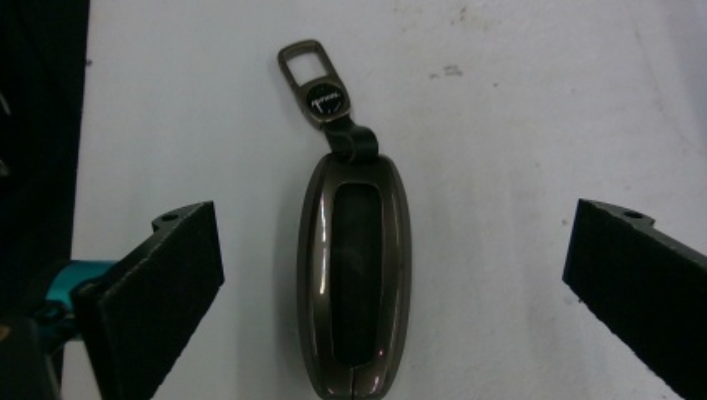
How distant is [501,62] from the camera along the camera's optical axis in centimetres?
17.2

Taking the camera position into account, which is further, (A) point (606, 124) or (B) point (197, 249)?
(A) point (606, 124)

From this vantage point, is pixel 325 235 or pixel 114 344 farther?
pixel 325 235

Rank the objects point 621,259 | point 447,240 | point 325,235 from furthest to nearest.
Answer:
point 447,240 > point 325,235 > point 621,259

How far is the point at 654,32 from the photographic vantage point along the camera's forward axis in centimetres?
18.2

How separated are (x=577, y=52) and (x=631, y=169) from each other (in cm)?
6.2

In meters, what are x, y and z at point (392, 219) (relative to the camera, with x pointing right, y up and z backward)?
(0.014, -0.007, -0.131)

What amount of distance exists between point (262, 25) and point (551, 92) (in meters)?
0.139

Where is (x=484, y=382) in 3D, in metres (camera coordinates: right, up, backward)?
(0.049, -0.069, -0.135)

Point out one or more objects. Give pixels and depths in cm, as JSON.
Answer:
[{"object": "metal clasp", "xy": [314, 82], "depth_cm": 15.8}, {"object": "dark brown key fob", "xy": [354, 275], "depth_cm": 12.8}]

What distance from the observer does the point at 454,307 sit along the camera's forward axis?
142 millimetres

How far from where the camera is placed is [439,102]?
16.5cm

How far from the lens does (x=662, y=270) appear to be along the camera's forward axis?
6.9 cm

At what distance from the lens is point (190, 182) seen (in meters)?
0.147

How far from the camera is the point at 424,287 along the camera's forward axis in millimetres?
143

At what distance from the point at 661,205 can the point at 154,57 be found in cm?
23.4

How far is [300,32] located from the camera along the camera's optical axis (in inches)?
6.62

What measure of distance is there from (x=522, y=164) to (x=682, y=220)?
7.4 centimetres
